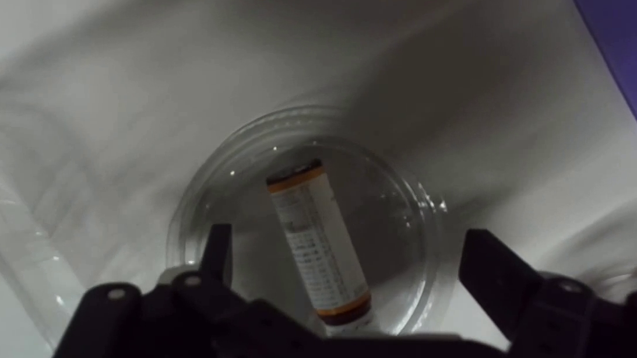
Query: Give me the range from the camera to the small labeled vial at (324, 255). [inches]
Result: 6.4 inches
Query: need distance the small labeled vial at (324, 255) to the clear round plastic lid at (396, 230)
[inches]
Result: 1.8 inches
